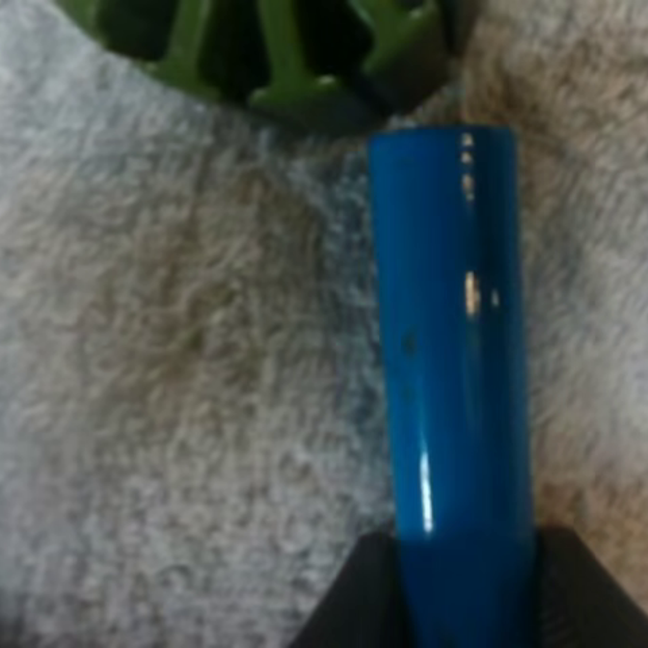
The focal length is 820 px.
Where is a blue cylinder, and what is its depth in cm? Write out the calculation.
Pixel: (456, 351)
Endpoints: (386, 392), (526, 384)
Apparent span = sqrt((526 - 386)^2 + (392 - 384)^2) = 140 px
Physical span: about 1.4 cm
Distance = focal length * physical span / apparent span = 820 * 1.4 / 140 = 8.2 cm
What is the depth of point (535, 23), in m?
0.094
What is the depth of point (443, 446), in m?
0.078
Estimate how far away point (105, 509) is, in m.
0.107
